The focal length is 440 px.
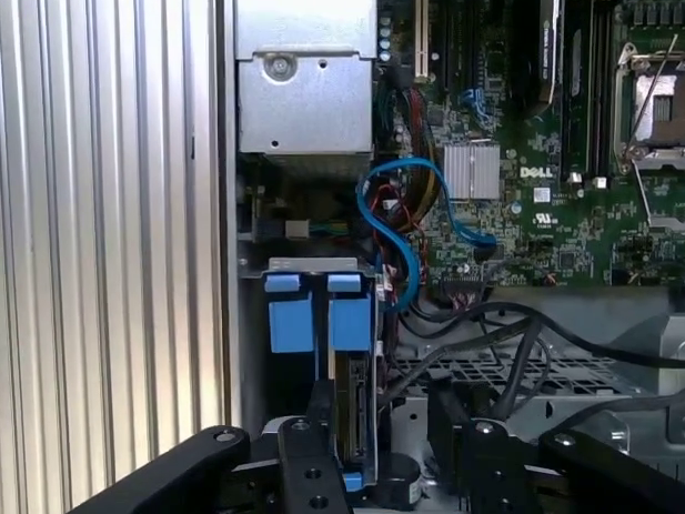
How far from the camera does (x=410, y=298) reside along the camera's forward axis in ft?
0.845

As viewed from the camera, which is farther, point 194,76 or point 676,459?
point 194,76

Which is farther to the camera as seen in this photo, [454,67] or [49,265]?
[49,265]

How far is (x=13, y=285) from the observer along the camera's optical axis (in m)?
0.375

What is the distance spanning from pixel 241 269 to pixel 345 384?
80 mm

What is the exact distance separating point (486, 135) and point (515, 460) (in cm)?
30.0

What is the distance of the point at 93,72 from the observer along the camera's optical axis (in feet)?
1.204

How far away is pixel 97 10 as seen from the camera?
365mm

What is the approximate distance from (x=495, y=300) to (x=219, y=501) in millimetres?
312

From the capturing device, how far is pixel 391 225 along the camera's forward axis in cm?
29.8

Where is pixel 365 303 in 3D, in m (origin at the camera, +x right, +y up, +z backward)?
(0.012, -0.023, -0.221)

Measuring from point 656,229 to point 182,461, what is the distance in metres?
0.400

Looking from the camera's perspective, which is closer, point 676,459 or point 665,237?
point 676,459

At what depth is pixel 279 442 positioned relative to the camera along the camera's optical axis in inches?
4.14

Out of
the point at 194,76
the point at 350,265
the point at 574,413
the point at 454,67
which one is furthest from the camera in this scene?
the point at 194,76

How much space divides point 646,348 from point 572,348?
0.077m

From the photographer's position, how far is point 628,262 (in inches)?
14.09

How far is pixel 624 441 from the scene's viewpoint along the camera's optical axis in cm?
22.3

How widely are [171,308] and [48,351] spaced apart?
0.113m

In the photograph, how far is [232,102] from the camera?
20.1 cm

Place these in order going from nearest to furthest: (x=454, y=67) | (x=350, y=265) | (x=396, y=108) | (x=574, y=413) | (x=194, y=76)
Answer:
1. (x=350, y=265)
2. (x=574, y=413)
3. (x=396, y=108)
4. (x=454, y=67)
5. (x=194, y=76)

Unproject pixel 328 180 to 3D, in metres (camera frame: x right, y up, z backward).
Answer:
(-0.010, 0.055, -0.319)

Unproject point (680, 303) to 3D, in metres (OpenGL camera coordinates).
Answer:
(0.291, -0.040, -0.372)
